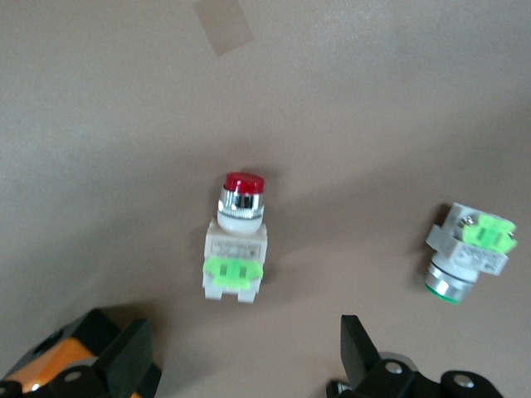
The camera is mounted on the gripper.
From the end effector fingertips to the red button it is 7.6 cm.
